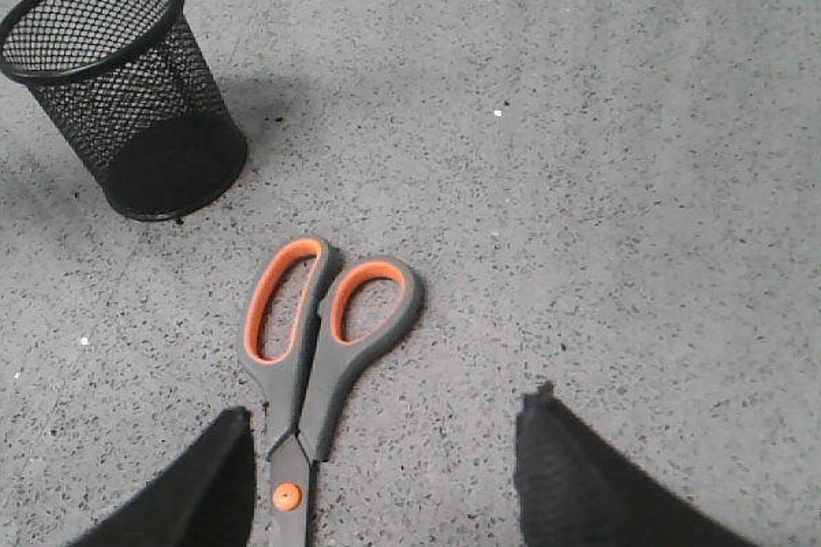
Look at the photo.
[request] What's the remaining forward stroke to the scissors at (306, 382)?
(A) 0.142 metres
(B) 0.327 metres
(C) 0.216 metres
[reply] (A)
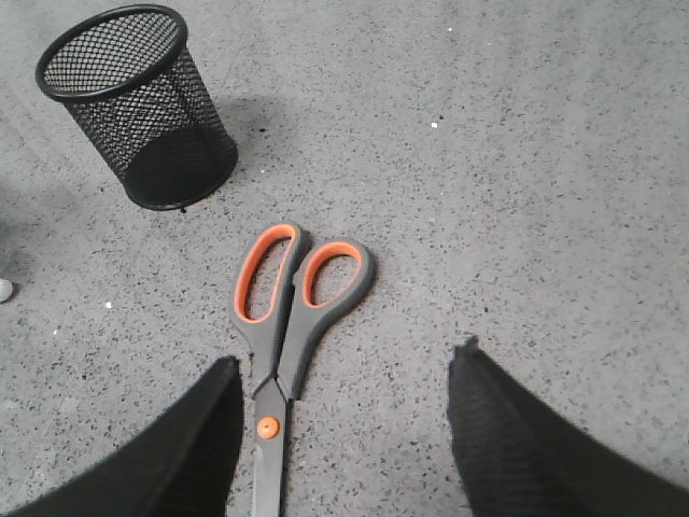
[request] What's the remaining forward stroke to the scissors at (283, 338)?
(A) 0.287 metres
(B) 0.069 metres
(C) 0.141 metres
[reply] (C)
